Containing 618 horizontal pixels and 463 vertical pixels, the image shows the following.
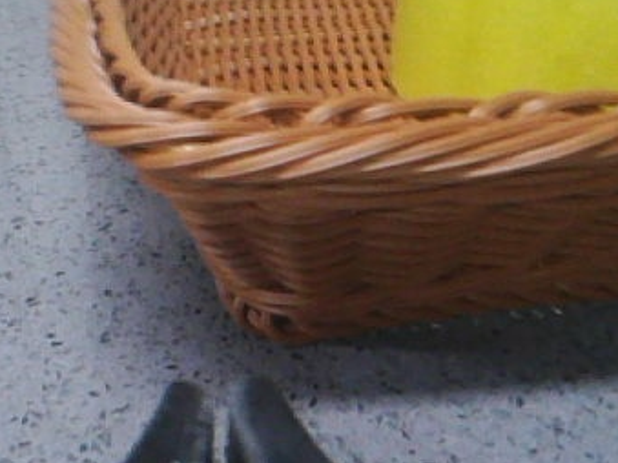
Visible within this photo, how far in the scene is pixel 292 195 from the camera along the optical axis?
0.463 feet

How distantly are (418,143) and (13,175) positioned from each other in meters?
0.148

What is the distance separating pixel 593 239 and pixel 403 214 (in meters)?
0.045

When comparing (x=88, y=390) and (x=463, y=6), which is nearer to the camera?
(x=88, y=390)

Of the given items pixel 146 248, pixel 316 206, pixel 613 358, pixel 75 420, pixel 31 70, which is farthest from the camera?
pixel 31 70

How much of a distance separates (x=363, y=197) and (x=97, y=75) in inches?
1.96

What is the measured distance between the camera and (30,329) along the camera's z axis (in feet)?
0.643

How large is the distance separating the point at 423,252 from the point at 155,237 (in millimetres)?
80

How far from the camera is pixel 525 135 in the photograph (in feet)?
0.467

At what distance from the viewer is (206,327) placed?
7.90 inches

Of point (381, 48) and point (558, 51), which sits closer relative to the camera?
point (558, 51)

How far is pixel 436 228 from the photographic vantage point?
0.551 feet

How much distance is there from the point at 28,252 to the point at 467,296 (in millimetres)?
106

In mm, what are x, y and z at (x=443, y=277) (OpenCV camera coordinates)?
(27, 9, 185)

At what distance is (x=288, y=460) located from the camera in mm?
88

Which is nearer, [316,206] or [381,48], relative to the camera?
[316,206]

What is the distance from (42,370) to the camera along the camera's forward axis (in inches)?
7.32

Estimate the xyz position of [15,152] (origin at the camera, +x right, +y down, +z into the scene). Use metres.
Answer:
(-0.087, -0.023, 0.259)

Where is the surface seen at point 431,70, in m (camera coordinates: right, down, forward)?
(0.032, -0.043, 0.246)

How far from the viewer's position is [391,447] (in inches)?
6.95

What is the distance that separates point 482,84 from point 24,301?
12.5 centimetres

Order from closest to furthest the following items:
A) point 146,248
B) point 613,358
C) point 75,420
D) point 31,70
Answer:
point 75,420, point 613,358, point 146,248, point 31,70

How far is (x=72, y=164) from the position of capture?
254 mm
